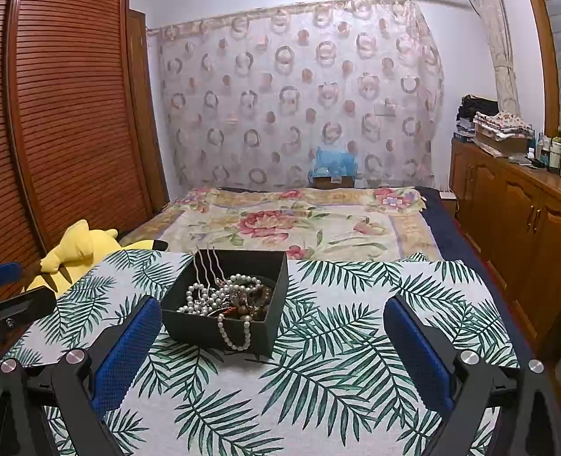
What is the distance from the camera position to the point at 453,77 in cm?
159.6

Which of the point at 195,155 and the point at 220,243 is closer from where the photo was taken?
the point at 220,243

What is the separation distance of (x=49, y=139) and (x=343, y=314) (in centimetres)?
113.4

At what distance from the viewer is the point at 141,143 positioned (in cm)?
132.6

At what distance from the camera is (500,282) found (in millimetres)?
1183

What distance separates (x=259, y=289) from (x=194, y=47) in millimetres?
2280

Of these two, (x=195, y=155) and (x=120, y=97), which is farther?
(x=195, y=155)

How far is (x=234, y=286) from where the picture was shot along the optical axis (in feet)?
1.130

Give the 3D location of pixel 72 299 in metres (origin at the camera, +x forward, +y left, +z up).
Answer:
(0.371, 0.366, -0.129)

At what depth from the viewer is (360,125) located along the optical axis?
1.951 metres

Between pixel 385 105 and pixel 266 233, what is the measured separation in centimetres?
143.2

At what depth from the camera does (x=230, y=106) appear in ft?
6.696

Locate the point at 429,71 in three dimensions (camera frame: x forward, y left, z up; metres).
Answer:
(1.616, -1.140, 1.174)

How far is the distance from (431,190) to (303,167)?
1.077 m

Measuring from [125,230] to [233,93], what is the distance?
1387 millimetres

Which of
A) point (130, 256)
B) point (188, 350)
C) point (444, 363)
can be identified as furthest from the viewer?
point (130, 256)

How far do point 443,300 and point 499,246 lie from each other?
4.562 feet

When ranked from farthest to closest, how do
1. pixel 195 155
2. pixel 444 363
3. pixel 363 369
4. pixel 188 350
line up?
pixel 195 155
pixel 188 350
pixel 363 369
pixel 444 363

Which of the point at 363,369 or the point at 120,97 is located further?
the point at 120,97

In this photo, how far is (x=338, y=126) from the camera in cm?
199.6

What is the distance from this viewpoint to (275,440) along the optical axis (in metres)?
0.189

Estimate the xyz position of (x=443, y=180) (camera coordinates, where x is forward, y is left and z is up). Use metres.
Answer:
(1.969, -1.352, 0.385)

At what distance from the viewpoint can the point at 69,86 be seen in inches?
30.52
